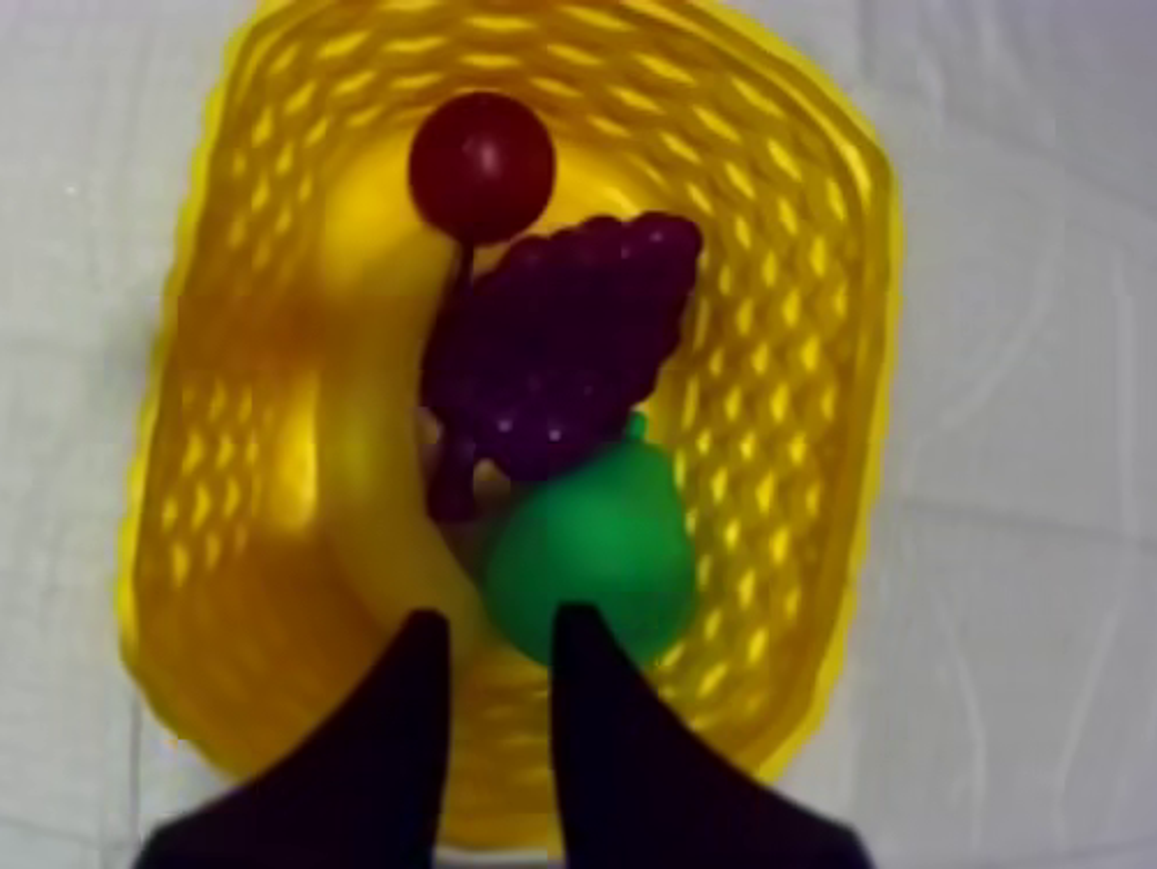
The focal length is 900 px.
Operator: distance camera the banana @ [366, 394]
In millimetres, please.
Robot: 271
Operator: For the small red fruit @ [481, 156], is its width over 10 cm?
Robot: no
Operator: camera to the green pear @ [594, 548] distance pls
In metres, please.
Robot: 0.256
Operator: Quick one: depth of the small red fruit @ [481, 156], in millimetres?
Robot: 262
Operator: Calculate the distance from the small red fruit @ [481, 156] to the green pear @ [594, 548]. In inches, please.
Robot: 4.8
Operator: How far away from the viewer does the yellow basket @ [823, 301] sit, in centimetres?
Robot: 25.2
